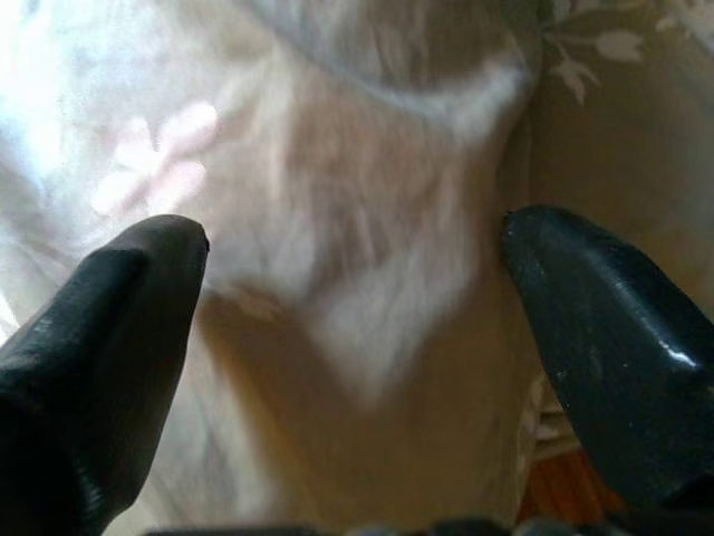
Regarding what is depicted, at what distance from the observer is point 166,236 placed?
82 millimetres

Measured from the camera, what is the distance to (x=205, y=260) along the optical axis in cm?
9.6

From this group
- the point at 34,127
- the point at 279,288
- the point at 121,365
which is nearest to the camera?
the point at 121,365

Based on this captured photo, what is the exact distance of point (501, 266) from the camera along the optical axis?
4.24 inches

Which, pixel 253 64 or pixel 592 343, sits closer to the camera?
pixel 592 343

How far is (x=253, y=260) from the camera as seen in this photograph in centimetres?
10.2

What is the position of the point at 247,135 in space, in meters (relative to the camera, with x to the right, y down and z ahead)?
(-0.027, -0.032, 0.111)

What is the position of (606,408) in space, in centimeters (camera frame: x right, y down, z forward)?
(3.8, 2.2, 6.8)

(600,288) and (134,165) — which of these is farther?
(134,165)

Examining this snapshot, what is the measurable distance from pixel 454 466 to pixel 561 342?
0.168 ft

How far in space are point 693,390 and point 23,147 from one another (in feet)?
0.524

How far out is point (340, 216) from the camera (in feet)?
0.339

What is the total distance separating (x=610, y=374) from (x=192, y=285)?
75mm

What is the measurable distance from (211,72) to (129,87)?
25 millimetres

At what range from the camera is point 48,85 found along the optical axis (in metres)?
0.129

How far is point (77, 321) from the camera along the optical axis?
0.196ft

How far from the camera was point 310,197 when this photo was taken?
0.341ft

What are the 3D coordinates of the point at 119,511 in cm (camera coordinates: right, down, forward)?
(-3.5, 3.7, 6.7)

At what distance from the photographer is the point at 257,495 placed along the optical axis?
99 millimetres

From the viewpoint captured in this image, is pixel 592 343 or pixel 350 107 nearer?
pixel 592 343

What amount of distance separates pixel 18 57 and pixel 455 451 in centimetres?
17.0

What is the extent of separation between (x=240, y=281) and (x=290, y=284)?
0.011 m

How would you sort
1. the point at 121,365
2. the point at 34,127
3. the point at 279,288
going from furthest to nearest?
the point at 34,127 → the point at 279,288 → the point at 121,365
